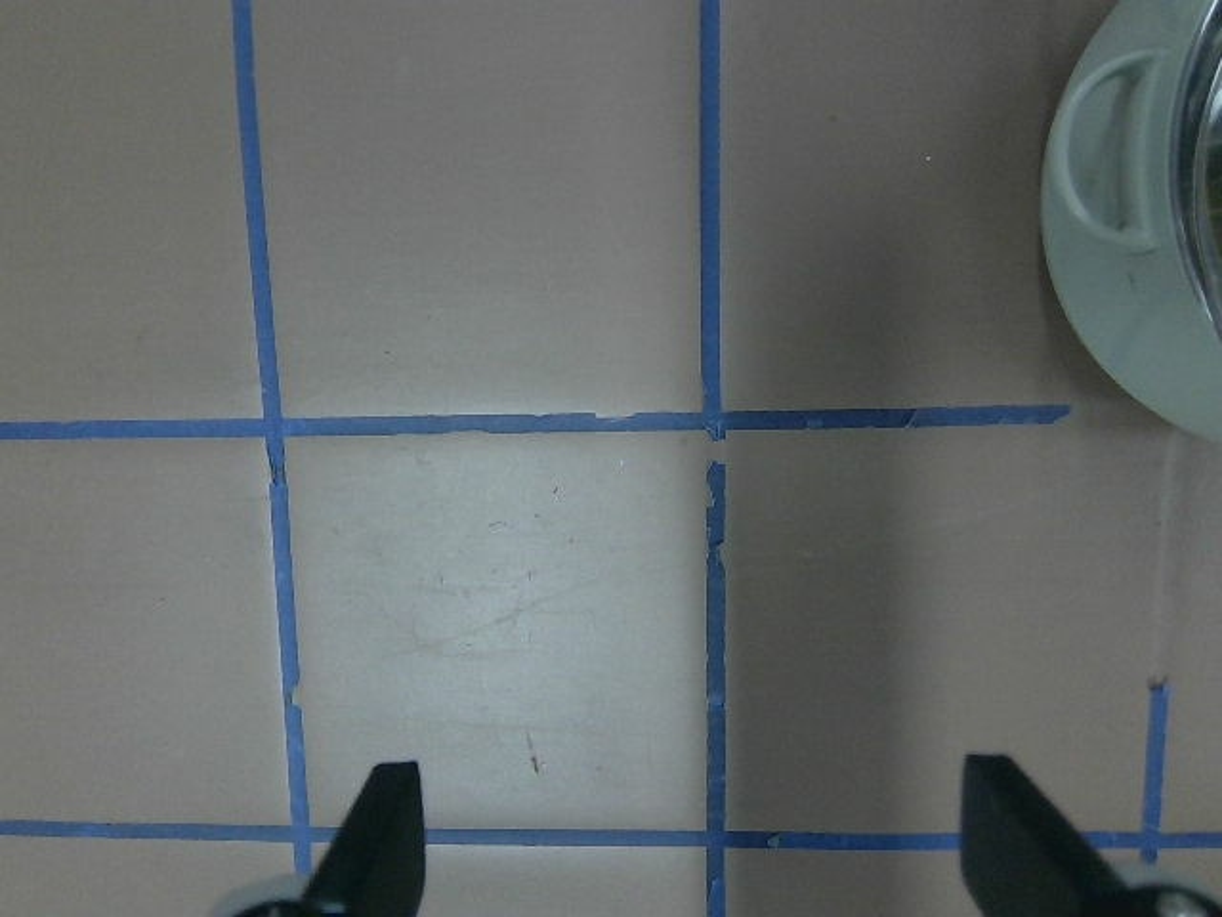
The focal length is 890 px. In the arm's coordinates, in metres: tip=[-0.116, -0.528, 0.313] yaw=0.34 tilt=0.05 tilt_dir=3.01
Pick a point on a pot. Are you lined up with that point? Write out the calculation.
Pot: at (1117, 161)
Going straight down, the gripper lands at: (669, 514)
Offset right in the image ≈ 0.172 m
Offset up in the image ≈ 0.151 m
Image right, in the arm's axes = (cos(yaw), sin(yaw)) = (cos(0.34), sin(0.34)) = (0.943, 0.333)
Image up, in the arm's axes = (-sin(yaw), cos(yaw)) = (-0.333, 0.943)
Move = offset right × image right + offset up × image up = 0.172 × (0.943, 0.333) + 0.151 × (-0.333, 0.943) = (0.112, 0.200) m
Goal = tip + move = (-0.116, -0.528) + (0.112, 0.200) = (-0.004, -0.328) m
Distance to move = √(0.112² + 0.200²) = 0.229 m
Lined up (within 0.02 m)? 0.229 ≥ 0.02, so no
